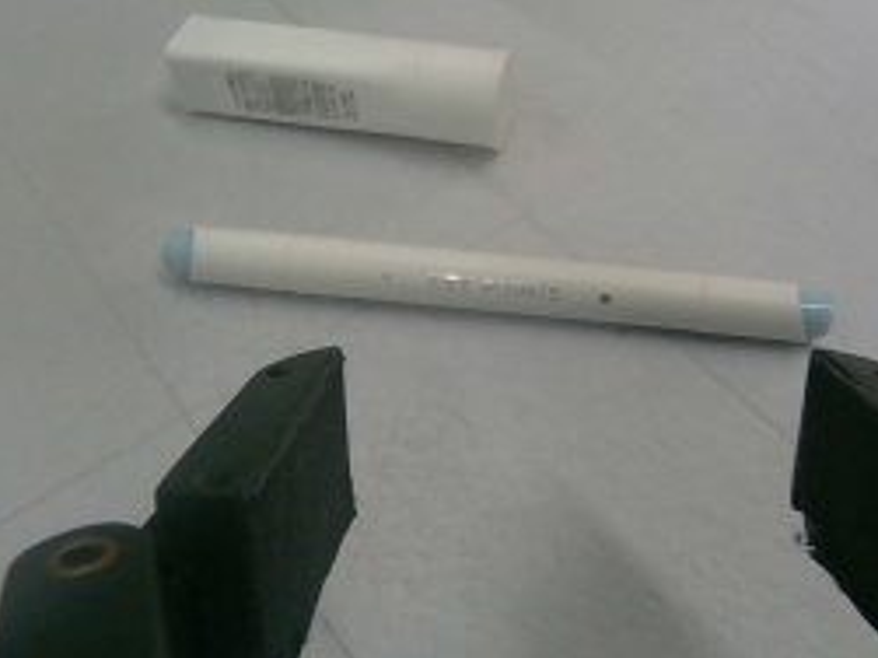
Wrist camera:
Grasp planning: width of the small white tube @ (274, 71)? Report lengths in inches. 0.9 inches
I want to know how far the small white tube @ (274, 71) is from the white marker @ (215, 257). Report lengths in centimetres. 5.6 centimetres
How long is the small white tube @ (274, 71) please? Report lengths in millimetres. 88 millimetres
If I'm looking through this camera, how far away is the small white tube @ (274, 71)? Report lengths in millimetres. 191 millimetres
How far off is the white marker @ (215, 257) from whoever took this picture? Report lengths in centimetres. 16.7 centimetres
